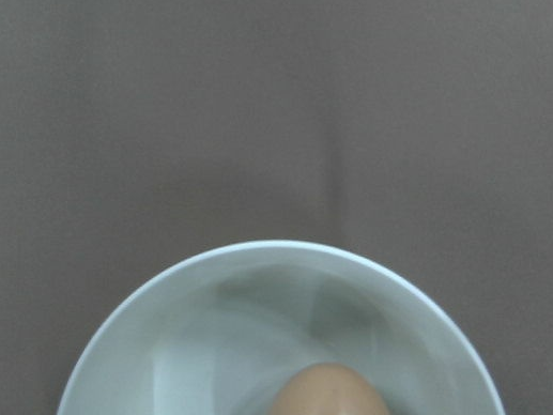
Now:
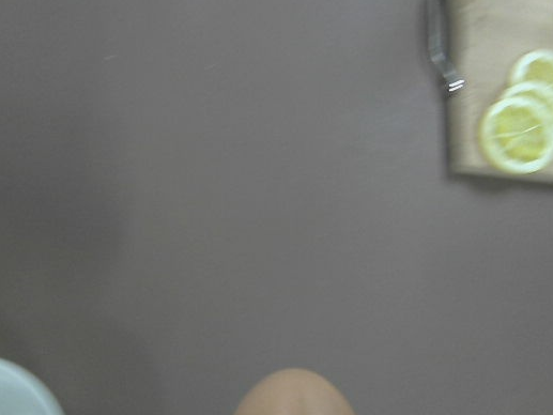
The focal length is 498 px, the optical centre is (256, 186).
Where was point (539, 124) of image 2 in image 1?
out of view
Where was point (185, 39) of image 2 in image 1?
out of view
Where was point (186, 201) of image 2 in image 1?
out of view
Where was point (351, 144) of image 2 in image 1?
out of view
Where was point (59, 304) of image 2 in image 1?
[364, 164]
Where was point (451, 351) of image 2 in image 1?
out of view
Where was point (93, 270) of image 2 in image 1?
[413, 103]
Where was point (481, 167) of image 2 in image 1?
out of view
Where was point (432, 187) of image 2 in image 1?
out of view
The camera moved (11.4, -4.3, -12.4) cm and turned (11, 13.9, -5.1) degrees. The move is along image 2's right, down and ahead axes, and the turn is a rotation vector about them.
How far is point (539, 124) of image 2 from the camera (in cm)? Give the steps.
In image 1: out of view, so can't triangulate
Depth by eye: about 37.2 cm
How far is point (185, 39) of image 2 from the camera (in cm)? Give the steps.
In image 1: out of view, so can't triangulate
Depth by eye: about 36.3 cm
